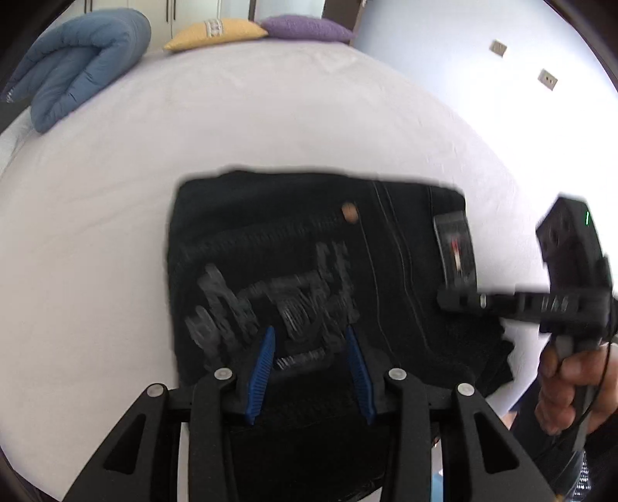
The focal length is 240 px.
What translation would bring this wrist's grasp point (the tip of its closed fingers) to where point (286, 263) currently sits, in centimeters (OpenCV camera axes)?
(-1.2, -3.6, 1.6)

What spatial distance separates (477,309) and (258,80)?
49.0cm

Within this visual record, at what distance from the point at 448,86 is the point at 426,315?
2.755 feet

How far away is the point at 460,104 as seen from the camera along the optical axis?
0.47 m

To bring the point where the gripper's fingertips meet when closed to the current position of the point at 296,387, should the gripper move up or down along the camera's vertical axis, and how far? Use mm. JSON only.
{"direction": "down", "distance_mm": 36}

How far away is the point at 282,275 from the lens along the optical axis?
0.14 metres

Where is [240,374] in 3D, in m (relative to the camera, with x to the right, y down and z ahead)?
(-0.024, 0.040, 0.077)

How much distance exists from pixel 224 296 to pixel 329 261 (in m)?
0.07

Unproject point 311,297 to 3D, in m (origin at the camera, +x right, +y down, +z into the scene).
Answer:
(0.003, 0.020, 0.146)

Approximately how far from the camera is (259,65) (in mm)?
395

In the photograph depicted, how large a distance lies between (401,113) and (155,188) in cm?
41.7

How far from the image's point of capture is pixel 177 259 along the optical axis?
5.37 inches

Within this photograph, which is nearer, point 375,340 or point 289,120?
point 375,340

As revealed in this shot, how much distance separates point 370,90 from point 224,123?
1.069 ft

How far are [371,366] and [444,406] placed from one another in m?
0.03

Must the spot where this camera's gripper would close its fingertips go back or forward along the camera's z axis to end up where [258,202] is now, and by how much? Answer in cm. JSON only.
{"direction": "forward", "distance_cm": 2.6}

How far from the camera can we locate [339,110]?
1.027 feet

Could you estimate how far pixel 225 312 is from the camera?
0.13 m

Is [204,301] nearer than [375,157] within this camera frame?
Yes

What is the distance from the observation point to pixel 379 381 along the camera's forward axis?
7.3cm

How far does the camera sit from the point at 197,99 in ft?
0.96

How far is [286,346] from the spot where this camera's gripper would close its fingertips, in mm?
18

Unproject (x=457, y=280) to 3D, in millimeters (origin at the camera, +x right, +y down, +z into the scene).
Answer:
(132, 14, 176)

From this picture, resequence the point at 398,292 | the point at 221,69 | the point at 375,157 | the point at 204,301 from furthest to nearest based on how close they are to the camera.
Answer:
the point at 221,69 → the point at 375,157 → the point at 398,292 → the point at 204,301

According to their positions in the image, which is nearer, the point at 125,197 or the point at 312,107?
the point at 125,197

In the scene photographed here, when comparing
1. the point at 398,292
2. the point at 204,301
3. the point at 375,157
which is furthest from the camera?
the point at 375,157

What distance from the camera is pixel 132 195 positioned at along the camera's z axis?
0.625 ft
